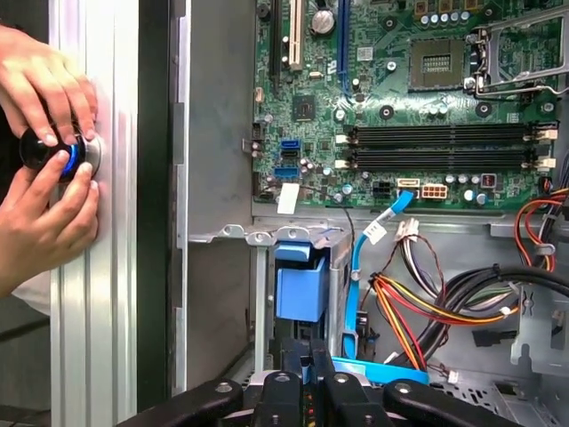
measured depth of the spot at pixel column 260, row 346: 7.6in
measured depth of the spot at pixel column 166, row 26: 7.0in
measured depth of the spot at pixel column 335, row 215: 12.8in
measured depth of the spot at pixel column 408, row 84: 11.6in
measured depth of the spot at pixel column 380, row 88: 11.9in
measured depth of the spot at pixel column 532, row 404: 10.9in
